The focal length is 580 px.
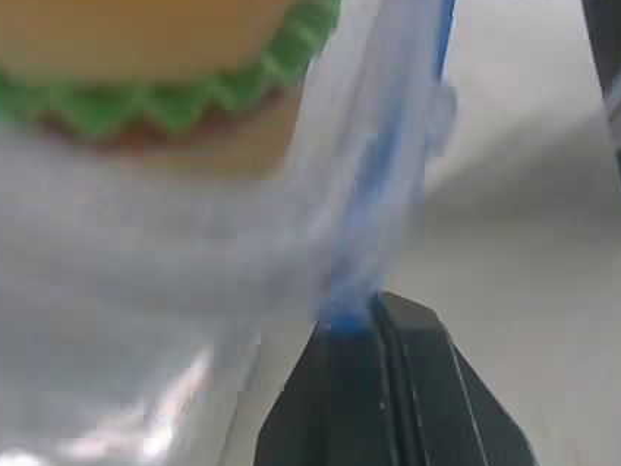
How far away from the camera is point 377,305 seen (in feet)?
0.274

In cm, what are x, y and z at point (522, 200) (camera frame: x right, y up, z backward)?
(7.5, 1.2, -20.4)

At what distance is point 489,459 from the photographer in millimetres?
59

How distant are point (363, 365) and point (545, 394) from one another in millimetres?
106

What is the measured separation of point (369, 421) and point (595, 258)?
0.161 meters

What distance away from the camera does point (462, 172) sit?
20.5 centimetres

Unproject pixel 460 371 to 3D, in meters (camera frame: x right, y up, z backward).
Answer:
(0.018, -0.017, -0.069)

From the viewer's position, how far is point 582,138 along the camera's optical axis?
24.2cm

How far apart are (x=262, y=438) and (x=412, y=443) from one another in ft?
0.058

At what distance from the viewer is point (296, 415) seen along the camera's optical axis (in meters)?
0.066

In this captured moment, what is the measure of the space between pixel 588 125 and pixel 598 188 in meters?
0.041

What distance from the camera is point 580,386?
0.518 ft

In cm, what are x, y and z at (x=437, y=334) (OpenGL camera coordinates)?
(1.7, -1.3, -7.4)

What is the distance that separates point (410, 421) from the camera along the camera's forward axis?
62 mm

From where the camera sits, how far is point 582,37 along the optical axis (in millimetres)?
303

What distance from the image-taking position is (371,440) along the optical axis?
61 millimetres
